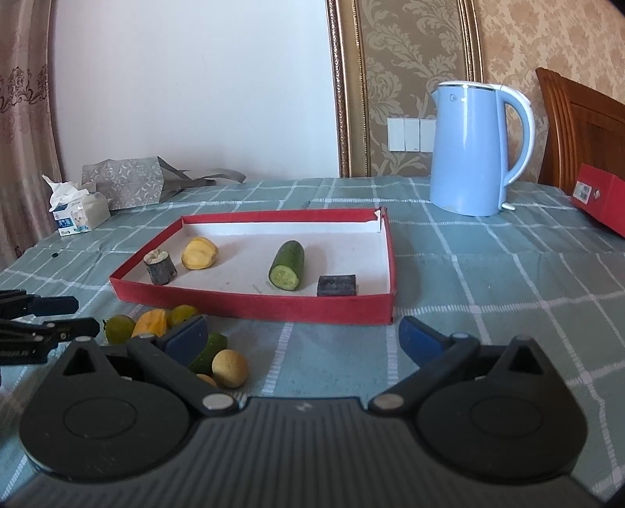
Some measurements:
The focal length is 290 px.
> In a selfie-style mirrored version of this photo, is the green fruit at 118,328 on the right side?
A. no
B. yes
B. yes
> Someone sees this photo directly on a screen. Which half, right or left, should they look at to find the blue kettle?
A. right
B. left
A. right
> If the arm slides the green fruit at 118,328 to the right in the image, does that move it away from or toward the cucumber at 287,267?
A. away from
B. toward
B. toward
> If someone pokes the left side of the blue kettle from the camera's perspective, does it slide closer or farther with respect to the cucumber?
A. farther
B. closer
A. farther
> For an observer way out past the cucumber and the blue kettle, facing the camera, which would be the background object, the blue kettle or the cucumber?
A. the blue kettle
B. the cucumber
B. the cucumber
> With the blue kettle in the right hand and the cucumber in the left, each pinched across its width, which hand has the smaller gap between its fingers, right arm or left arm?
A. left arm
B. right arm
A. left arm
